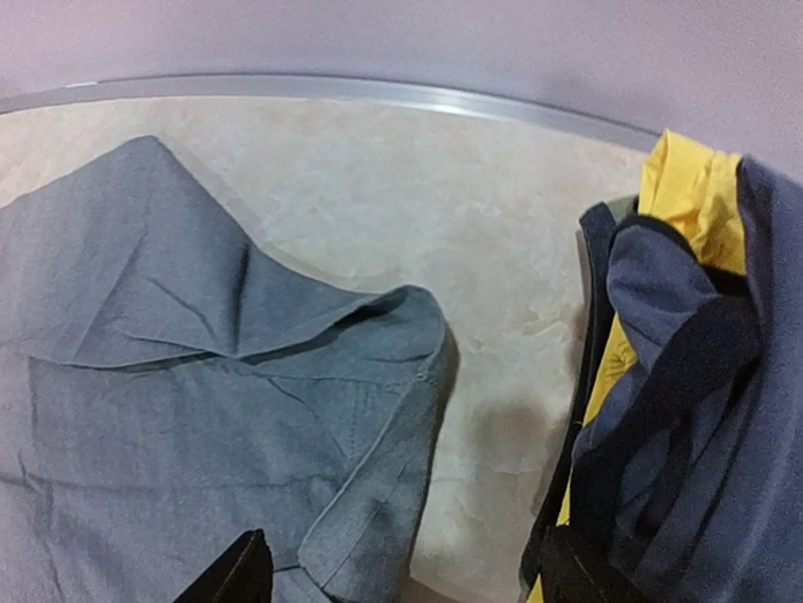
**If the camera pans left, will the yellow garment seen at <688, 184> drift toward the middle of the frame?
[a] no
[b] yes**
[a] no

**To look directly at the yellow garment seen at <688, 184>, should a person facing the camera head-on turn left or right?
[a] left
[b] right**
[a] left

